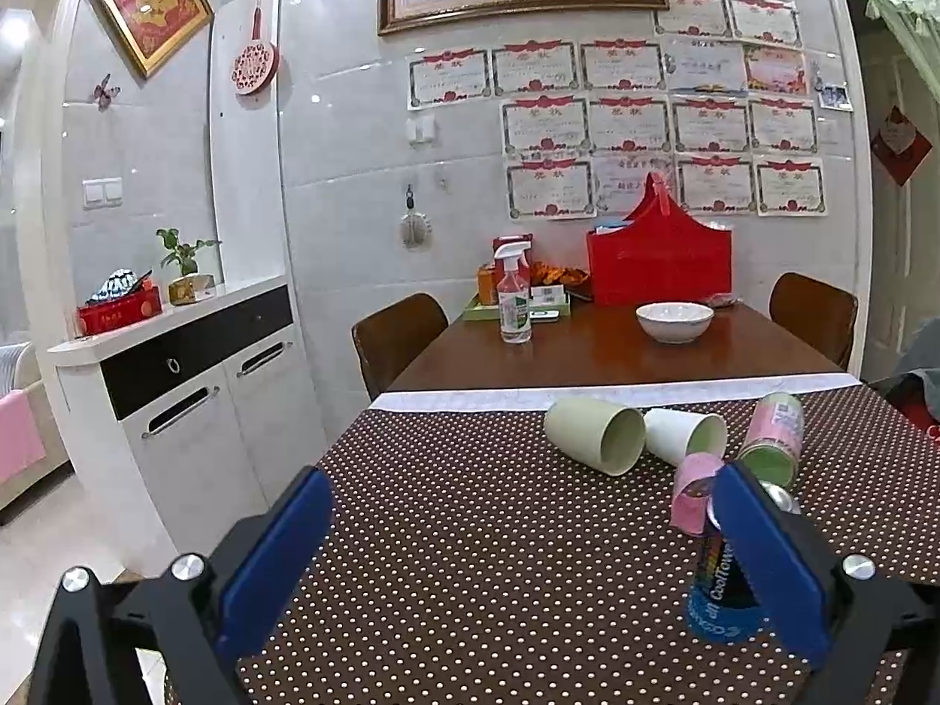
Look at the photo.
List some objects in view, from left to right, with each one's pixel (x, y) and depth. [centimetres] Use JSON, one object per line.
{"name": "green potted plant", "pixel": [191, 285], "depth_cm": 112.1}
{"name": "brown chair", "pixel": [386, 341], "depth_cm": 107.0}
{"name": "clear spray bottle", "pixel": [513, 293], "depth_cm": 101.7}
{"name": "light green cup", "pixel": [608, 438], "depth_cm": 53.1}
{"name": "red gift basket", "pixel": [663, 253], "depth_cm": 125.1}
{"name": "white paper cup", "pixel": [671, 435], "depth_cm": 48.4}
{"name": "white bowl", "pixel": [677, 323], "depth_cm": 90.2}
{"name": "pink cup", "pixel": [692, 489], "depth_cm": 38.1}
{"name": "blue black can", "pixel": [722, 606], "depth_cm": 25.7}
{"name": "pink green can", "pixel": [771, 448], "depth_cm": 40.6}
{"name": "brown chair", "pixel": [822, 315], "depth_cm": 101.7}

